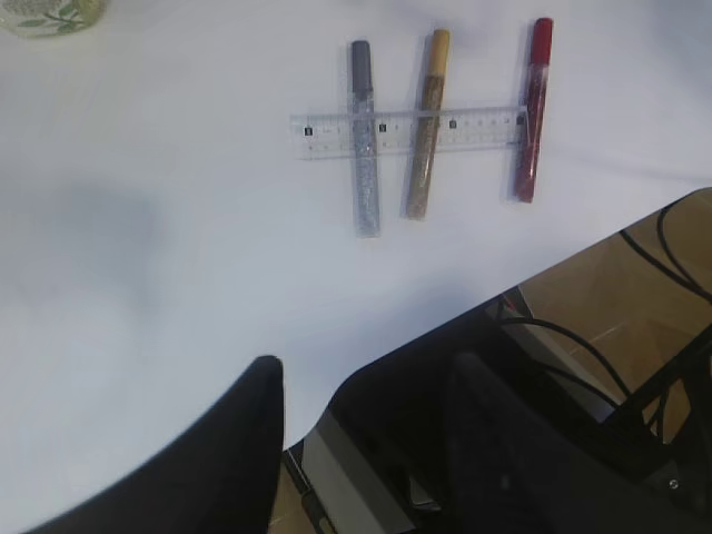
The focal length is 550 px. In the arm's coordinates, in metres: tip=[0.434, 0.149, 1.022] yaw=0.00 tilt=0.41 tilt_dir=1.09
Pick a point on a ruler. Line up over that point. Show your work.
Ruler: at (475, 128)
Going straight down, the gripper lands at: (287, 293)
Gap right in the picture: about 0.132 m
Gap up in the picture: about 0.117 m
Picture right, in the arm's axes = (cos(yaw), sin(yaw)) = (cos(0.00), sin(0.00)) = (1.000, 0.000)
Picture up, in the arm's axes = (-sin(yaw), cos(yaw)) = (0.000, 1.000)
Move = gap right * picture right + gap up * picture up = 0.132 * (1.000, 0.000) + 0.117 * (0.000, 1.000) = (0.132, 0.117) m
Target = tip + move = (0.434, 0.149) + (0.132, 0.117) = (0.566, 0.266) m
Length of the move = sqrt(0.132^2 + 0.117^2) = 0.176 m
Lined up before the move (within 0.02 m)? 0.176 >= 0.02, so no
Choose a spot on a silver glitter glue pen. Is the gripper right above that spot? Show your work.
Silver glitter glue pen: at (367, 205)
Going straight down, the gripper lands at: (287, 293)
Gap right in the picture: about 0.052 m
Gap up in the picture: about 0.060 m
Picture right, in the arm's axes = (cos(yaw), sin(yaw)) = (cos(0.00), sin(0.00)) = (1.000, 0.000)
Picture up, in the arm's axes = (-sin(yaw), cos(yaw)) = (0.000, 1.000)
Move = gap right * picture right + gap up * picture up = 0.052 * (1.000, 0.000) + 0.060 * (0.000, 1.000) = (0.052, 0.060) m
Target = tip + move = (0.434, 0.149) + (0.052, 0.060) = (0.486, 0.209) m
Length of the move = sqrt(0.052^2 + 0.060^2) = 0.079 m
Lined up (within 0.02 m)? 0.079 >= 0.02, so no
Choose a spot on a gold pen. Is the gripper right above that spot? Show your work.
Gold pen: at (434, 83)
Going straight down, the gripper lands at: (287, 293)
Gap right in the picture: about 0.097 m
Gap up in the picture: about 0.143 m
Picture right, in the arm's axes = (cos(yaw), sin(yaw)) = (cos(0.00), sin(0.00)) = (1.000, 0.000)
Picture up, in the arm's axes = (-sin(yaw), cos(yaw)) = (0.000, 1.000)
Move = gap right * picture right + gap up * picture up = 0.097 * (1.000, 0.000) + 0.143 * (0.000, 1.000) = (0.097, 0.143) m
Target = tip + move = (0.434, 0.149) + (0.097, 0.143) = (0.531, 0.292) m
Length of the move = sqrt(0.097^2 + 0.143^2) = 0.173 m
Lined up (within 0.02 m)? 0.173 >= 0.02, so no
